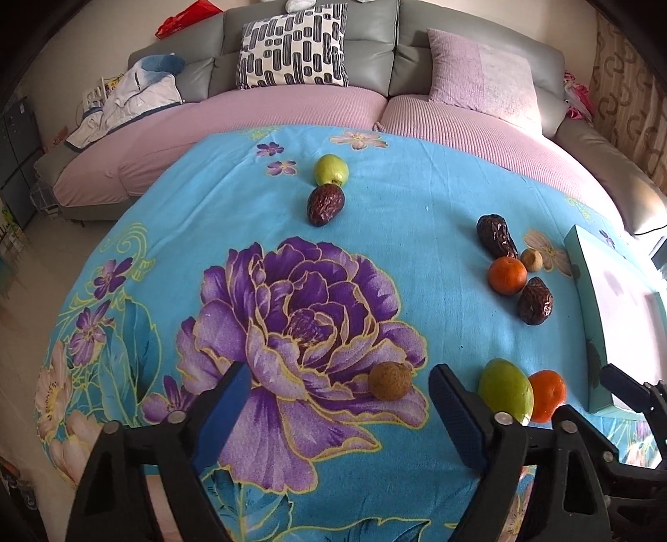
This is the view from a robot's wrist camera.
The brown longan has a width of 1.0 inches.
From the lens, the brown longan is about 5.3 inches away.
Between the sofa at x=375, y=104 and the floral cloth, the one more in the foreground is the floral cloth.
